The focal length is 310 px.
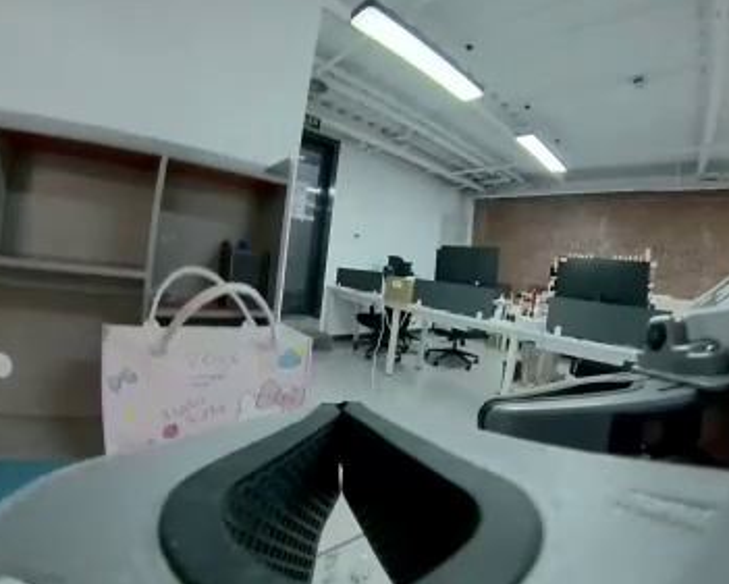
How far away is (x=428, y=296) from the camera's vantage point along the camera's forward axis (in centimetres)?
276.4

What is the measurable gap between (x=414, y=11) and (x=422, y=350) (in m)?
3.171

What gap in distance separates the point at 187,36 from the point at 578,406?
34.47 inches

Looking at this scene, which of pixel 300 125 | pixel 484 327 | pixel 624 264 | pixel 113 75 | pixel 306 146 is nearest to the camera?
pixel 113 75

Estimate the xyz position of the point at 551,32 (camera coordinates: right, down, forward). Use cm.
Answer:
(139.4, -181.4, 162.0)

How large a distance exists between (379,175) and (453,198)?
65.79 inches

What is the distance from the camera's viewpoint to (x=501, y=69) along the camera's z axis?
219.3 centimetres

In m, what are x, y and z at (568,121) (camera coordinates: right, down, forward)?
(2.288, -1.811, 2.823)

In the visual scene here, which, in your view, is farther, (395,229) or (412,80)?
(395,229)

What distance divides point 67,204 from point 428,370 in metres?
3.289

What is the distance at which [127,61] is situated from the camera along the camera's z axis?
17.21 inches

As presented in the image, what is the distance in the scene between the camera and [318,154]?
11.790 feet

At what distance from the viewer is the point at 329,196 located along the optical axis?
12.295 ft

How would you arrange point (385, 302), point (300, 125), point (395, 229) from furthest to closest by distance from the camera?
point (395, 229), point (385, 302), point (300, 125)

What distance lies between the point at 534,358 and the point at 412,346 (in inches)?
77.60

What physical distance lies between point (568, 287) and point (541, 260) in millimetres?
3029

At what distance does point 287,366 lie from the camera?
0.561m

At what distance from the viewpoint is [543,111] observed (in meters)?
2.737

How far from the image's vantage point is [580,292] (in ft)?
6.209

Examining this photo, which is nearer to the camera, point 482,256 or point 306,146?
point 482,256

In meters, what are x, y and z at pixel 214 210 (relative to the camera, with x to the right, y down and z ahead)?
(-0.337, -0.179, 0.641)

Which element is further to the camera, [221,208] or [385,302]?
[385,302]

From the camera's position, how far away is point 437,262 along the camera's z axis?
2.843 meters
